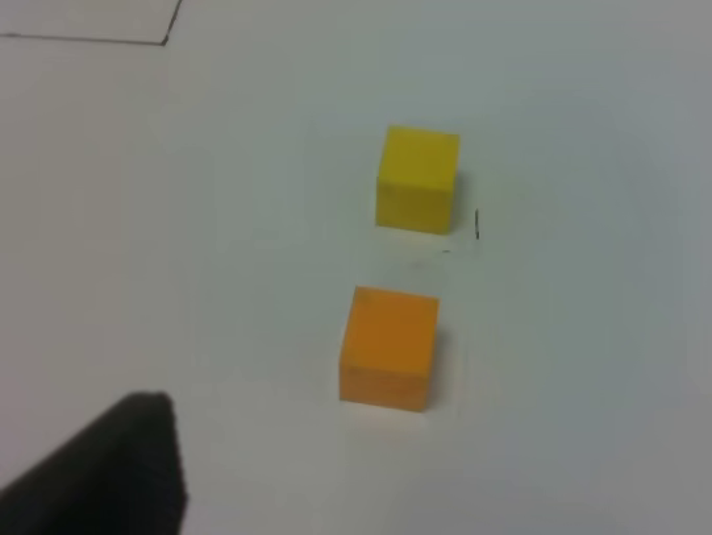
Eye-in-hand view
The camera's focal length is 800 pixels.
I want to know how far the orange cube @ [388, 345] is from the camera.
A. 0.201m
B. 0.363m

B

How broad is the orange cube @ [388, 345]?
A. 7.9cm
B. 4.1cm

B

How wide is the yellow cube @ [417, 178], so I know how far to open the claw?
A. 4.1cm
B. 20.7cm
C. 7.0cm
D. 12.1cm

A

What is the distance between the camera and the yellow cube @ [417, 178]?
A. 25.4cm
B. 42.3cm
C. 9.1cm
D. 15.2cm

B

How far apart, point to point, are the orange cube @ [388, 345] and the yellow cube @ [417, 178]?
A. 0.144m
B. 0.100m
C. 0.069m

B

